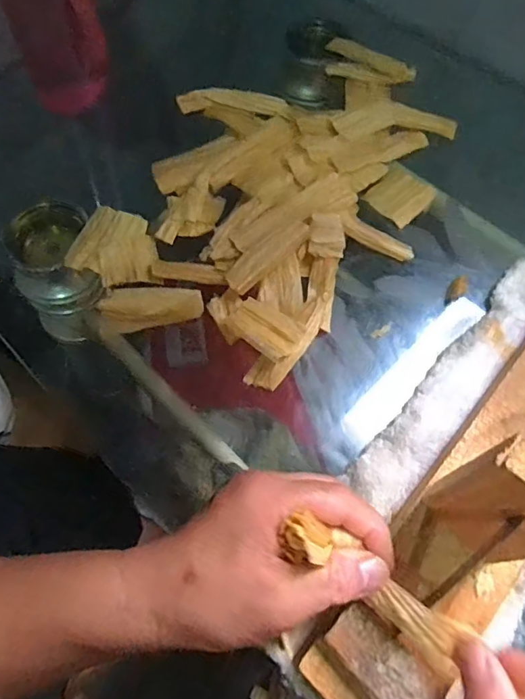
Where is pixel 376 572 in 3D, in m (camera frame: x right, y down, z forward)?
(0.051, 0.101, 0.273)

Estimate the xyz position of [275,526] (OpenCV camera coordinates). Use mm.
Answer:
(3, 78, 256)

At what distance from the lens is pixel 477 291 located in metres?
0.40

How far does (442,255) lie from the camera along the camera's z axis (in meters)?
0.41

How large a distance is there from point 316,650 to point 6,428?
0.31 meters

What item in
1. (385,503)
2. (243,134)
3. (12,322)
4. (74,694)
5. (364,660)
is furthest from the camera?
(74,694)

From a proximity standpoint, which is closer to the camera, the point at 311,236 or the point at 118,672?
the point at 311,236

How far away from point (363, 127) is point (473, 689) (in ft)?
1.23

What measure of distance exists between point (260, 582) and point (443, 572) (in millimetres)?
118

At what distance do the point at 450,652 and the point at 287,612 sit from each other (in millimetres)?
82

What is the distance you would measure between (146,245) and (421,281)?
206 mm

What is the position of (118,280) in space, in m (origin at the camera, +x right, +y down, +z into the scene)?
(-0.108, -0.053, 0.374)

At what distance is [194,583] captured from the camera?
9.74 inches

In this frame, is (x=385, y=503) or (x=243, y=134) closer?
(x=385, y=503)

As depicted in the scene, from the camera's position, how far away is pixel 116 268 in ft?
1.24

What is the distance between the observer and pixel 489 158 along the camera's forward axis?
535 millimetres

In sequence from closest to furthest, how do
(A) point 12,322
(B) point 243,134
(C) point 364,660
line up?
(C) point 364,660
(B) point 243,134
(A) point 12,322

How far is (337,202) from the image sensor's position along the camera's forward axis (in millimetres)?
396

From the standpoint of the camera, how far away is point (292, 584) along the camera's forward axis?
249 millimetres

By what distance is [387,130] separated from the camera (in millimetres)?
440

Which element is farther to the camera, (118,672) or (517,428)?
(118,672)

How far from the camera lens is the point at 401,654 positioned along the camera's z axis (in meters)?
0.28

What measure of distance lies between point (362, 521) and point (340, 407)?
343 millimetres
